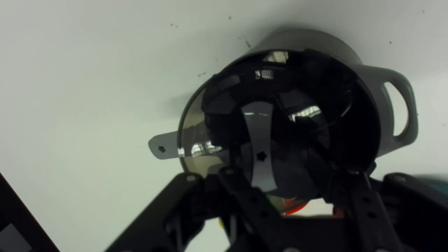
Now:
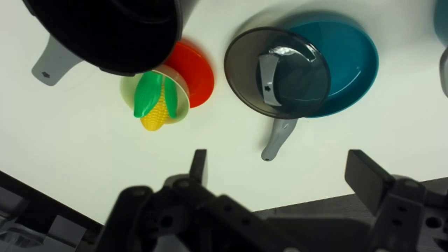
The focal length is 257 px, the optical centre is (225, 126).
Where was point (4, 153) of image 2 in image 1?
[26, 173]
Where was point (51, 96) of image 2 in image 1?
[120, 146]
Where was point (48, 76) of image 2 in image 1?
[162, 153]
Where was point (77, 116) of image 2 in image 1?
[133, 173]
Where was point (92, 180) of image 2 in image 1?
[101, 232]
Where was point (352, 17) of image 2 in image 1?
out of view
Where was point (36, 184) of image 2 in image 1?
[37, 213]
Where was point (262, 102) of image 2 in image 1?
hidden
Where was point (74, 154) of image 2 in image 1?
[101, 203]
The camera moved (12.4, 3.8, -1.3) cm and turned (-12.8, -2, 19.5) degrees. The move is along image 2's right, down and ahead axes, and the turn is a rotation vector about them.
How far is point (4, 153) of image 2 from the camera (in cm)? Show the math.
Match in image 1: (26, 173)
Lens distortion: small
Corrected for the turn = (26, 173) rotated by (12.8, 2, -19.5) degrees = (63, 174)
Shift in x = 63 − 4 = 59 px
Pixels from centre = 63 − 225 = -162 px
Depth = (focal length × move right − pixels from centre × move ahead) ÷ shift = (257 × 12.4 − (-162) × (-1.3)) ÷ 59 = (3186.8 − 210.6) ÷ 59 = 2976.2 ÷ 59 = 50.4 cm
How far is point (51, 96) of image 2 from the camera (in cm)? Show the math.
Match in image 1: (120, 146)
Lens distortion: small
Corrected for the turn = (120, 146) rotated by (12.8, 2, -19.5) degrees = (134, 121)
Shift in x = 134 − 51 = 83 px
Pixels from centre = 134 − 225 = -91 px
Depth = (focal length × move right − pixels from centre × move ahead) ÷ shift = (257 × 12.4 − (-91) × (-1.3)) ÷ 83 = (3186.8 − 118.3) ÷ 83 = 3068.5 ÷ 83 = 37.0 cm
